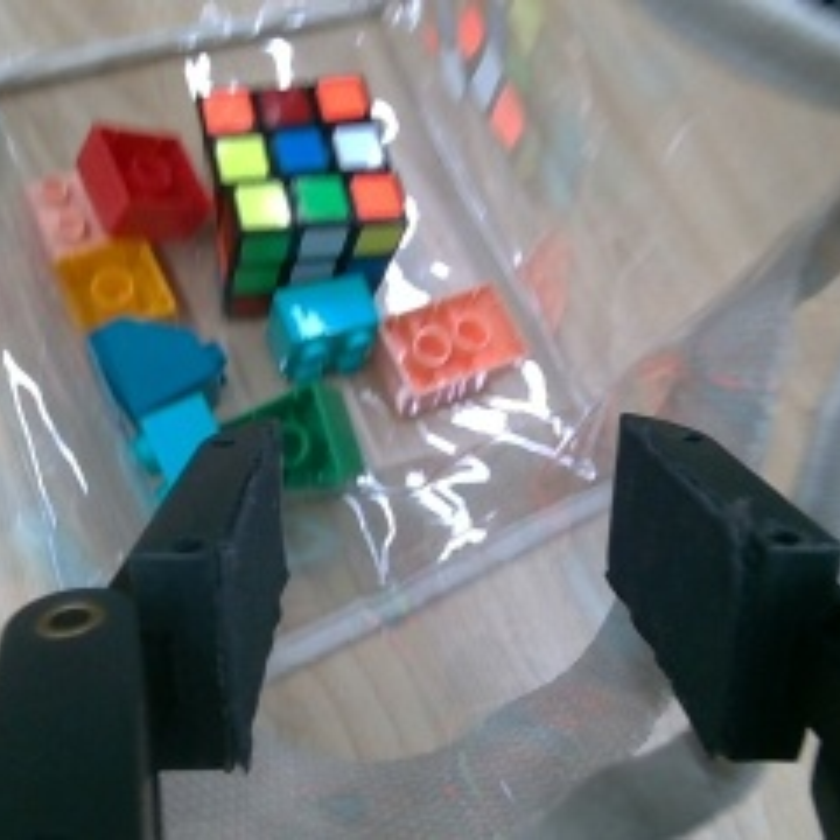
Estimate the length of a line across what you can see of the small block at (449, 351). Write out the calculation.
Actual size ~ 3.5 cm
Opposite edges: (433, 301), (464, 394)
Size in pixels = sqrt((464 - 433)**2 + (394 - 301)**2) = 98 px
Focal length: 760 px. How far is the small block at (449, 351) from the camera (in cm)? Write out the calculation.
Depth = focal length * actual size / size in pixels = 760 * 3.5 / 98 = 27.1 cm
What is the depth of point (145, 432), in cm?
22.1
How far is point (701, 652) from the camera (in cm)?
7.7
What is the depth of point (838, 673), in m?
0.067
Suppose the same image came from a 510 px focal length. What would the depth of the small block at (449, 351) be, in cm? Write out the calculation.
Depth = focal length * actual size / size in pixels = 510 * 3.5 / 98 = 18.2 cm
